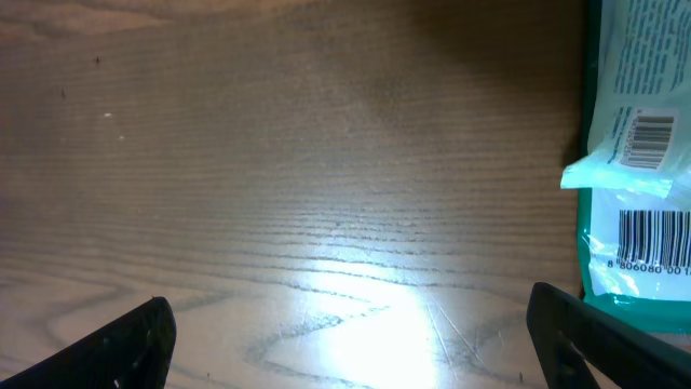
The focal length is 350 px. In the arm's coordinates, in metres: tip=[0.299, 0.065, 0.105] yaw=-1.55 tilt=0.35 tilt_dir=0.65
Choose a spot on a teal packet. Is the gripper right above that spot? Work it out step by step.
Teal packet: pixel (634, 225)
Going straight down, the gripper lands at: (384, 224)
Gap right in the image: about 0.123 m
Gap up in the image: about 0.008 m
Image right, in the arm's axes = (cos(yaw), sin(yaw)) = (cos(-1.55), sin(-1.55)) = (0.021, -1.000)
Image up, in the arm's axes = (-sin(yaw), cos(yaw)) = (1.000, 0.021)
Move = gap right * image right + gap up * image up = 0.123 * (0.021, -1.000) + 0.008 * (1.000, 0.021) = (0.011, -0.123) m
Goal = tip + move = (0.299, 0.065) + (0.011, -0.123) = (0.310, -0.058) m
Length of the move = sqrt(0.011^2 + (-0.123)^2) = 0.123 m
Lined up (within 0.02 m)? 0.123 >= 0.02, so no
